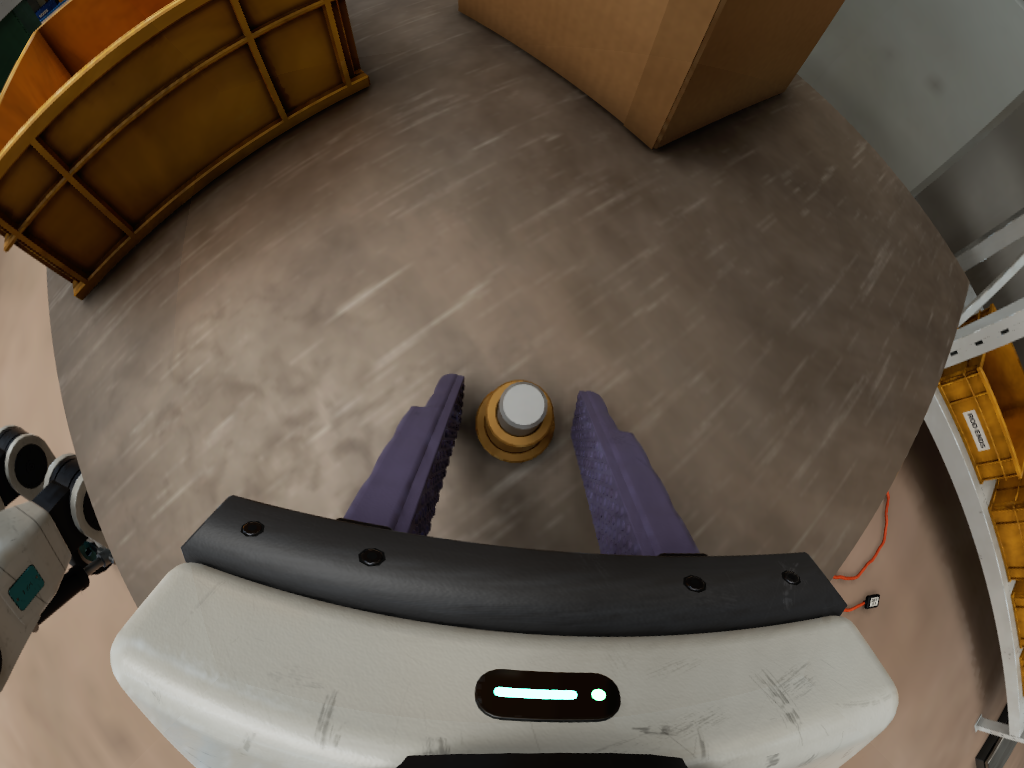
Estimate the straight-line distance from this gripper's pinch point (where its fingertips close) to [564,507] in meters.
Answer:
0.06

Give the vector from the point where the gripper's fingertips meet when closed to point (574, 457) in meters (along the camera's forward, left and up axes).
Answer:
(0.013, -0.029, -0.028)

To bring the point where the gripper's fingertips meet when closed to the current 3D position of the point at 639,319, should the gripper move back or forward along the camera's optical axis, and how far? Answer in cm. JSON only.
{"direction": "forward", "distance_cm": 3.4}

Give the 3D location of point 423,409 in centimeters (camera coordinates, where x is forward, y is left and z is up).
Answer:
(15.8, 3.3, -0.9)

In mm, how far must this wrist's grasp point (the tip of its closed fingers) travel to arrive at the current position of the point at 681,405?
95

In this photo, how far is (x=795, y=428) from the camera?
233 millimetres

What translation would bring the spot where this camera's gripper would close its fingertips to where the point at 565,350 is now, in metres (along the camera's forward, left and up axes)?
(0.027, -0.026, 0.029)

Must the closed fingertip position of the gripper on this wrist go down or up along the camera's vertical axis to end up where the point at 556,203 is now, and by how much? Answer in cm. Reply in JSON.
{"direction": "up", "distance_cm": 12.6}

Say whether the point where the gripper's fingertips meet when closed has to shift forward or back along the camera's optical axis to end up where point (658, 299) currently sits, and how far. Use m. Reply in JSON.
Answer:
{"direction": "forward", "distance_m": 0.039}

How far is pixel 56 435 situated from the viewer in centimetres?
79.9

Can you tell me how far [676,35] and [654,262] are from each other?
14.9cm

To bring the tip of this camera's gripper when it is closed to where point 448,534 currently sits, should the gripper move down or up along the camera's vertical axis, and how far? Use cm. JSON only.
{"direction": "down", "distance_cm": 6.5}

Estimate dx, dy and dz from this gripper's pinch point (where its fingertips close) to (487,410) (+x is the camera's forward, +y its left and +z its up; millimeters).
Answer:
(-22, 14, -1)

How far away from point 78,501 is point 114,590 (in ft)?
2.26

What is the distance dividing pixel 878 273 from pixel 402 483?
40.5 centimetres

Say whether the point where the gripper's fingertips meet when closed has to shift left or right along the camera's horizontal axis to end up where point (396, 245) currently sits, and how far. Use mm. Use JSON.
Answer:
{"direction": "left", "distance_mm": 73}

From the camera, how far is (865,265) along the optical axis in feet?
0.90

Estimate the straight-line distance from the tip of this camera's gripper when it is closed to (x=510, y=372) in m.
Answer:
0.03

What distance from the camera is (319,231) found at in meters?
0.24

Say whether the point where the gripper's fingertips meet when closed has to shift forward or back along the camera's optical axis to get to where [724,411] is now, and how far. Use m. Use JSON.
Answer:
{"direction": "forward", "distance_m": 0.024}
